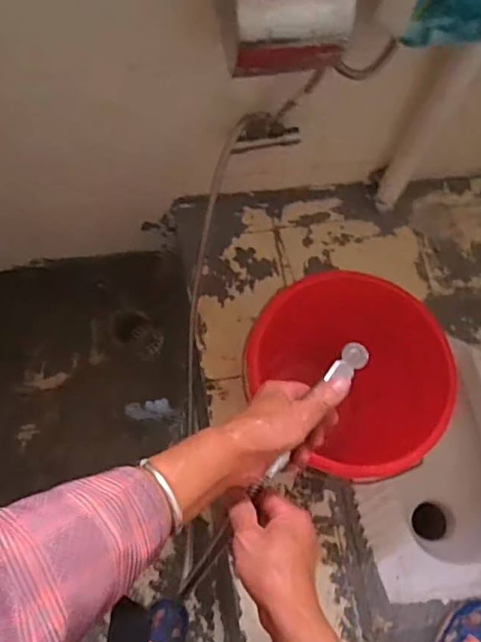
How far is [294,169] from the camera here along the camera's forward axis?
1.166m

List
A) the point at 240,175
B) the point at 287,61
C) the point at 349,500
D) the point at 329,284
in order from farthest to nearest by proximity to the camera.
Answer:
the point at 240,175 → the point at 349,500 → the point at 329,284 → the point at 287,61

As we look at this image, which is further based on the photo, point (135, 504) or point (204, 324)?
point (204, 324)

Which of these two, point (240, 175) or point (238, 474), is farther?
point (240, 175)

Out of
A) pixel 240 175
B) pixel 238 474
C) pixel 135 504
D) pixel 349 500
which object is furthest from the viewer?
pixel 240 175

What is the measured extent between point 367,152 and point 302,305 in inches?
18.94

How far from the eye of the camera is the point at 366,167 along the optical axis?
3.903ft

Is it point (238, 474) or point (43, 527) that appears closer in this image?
point (43, 527)

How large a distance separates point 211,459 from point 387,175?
907 millimetres

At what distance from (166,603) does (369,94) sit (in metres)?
1.061

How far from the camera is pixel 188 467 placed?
1.303 ft

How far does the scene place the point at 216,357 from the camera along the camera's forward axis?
3.575ft

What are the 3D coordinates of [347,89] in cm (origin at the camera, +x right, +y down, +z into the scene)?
(20.3, -44.3, 109.3)

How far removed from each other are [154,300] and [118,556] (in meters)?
1.037

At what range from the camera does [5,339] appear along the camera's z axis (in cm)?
131.6

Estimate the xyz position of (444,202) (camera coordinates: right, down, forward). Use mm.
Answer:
(431, -250, 1208)

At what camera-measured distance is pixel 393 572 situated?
98.6 centimetres

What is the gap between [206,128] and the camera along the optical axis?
136.3cm

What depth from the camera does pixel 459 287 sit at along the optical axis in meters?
1.174

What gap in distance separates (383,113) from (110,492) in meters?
0.985

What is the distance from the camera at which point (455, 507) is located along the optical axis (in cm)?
115.3

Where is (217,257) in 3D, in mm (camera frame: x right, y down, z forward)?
(-48, -127, 1143)

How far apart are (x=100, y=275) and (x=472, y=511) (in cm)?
96.2
